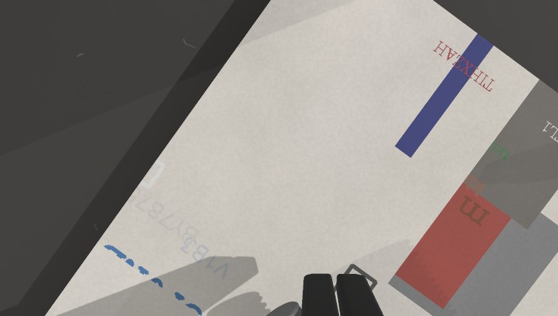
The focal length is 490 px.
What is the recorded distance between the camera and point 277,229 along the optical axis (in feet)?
0.401

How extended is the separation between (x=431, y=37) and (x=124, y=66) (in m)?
0.085

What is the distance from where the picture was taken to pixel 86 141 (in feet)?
0.467

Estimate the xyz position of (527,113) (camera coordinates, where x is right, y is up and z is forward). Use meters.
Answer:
(0.062, 0.011, 0.121)

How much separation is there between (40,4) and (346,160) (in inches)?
3.87

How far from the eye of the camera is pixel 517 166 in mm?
122

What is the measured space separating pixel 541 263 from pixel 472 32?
0.060m

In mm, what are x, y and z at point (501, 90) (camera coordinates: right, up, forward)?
(55, 17, 121)

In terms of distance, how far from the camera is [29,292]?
14.4cm

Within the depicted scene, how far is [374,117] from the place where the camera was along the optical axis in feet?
0.397

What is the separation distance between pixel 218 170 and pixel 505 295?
0.258 ft

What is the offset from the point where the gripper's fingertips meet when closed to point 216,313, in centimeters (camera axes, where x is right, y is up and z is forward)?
(-2.6, -1.5, 2.8)

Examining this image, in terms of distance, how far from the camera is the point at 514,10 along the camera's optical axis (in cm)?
14.1

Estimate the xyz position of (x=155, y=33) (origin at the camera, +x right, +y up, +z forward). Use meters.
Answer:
(-0.036, 0.036, 0.141)

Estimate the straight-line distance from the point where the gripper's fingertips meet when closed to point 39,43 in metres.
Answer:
0.109

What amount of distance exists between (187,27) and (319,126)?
0.051 metres

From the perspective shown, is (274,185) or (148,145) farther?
(148,145)

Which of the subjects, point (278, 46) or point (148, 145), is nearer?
point (278, 46)

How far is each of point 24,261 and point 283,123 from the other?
8.9 cm

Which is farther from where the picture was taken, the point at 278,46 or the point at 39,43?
the point at 39,43

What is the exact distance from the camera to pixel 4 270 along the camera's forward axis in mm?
144

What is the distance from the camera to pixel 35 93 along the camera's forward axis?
0.142 metres

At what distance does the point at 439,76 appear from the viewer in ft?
0.396
